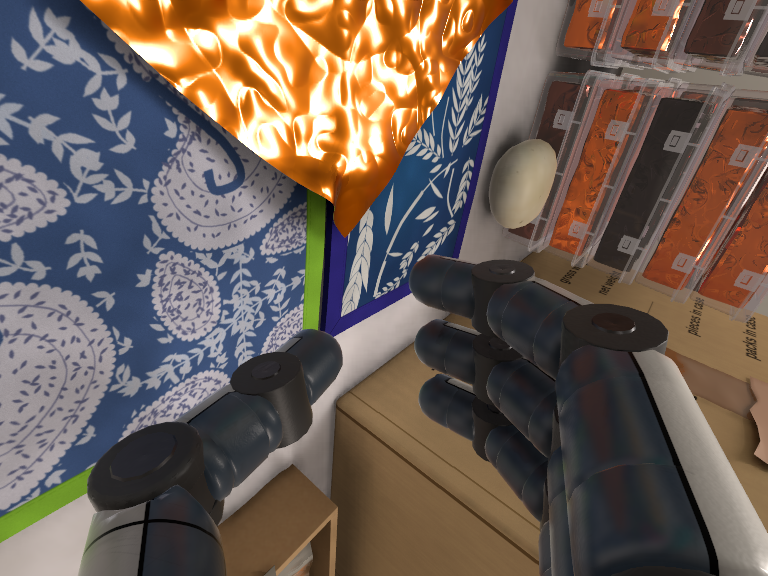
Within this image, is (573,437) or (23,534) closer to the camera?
(573,437)

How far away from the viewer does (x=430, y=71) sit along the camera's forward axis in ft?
0.617

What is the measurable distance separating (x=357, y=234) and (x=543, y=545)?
0.527ft

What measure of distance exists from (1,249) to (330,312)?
14.0cm

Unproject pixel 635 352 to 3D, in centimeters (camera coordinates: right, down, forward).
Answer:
(4.2, 1.1, 6.7)

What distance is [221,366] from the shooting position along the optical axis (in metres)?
0.177

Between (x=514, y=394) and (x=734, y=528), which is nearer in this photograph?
(x=734, y=528)

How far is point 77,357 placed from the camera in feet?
0.419

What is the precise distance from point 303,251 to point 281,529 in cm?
16.4

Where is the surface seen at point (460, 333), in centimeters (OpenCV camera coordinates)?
(2.3, 1.4, 12.2)

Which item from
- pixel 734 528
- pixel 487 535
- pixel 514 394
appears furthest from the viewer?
pixel 487 535

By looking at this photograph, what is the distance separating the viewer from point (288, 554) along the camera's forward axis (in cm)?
21.9

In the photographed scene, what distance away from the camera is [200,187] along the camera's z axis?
5.38 inches

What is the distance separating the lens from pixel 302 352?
0.119 m

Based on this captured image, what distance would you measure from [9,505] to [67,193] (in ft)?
0.342

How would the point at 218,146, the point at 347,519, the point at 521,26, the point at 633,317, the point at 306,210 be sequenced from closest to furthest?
the point at 633,317, the point at 218,146, the point at 306,210, the point at 521,26, the point at 347,519

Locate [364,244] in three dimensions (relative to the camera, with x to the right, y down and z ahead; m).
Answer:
(-0.011, -0.025, 0.224)

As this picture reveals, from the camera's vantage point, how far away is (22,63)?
9.2cm

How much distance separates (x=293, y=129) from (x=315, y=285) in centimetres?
7.9

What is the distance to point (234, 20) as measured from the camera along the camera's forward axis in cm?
12.0

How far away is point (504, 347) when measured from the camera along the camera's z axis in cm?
11.1

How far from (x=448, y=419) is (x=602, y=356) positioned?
7.2cm
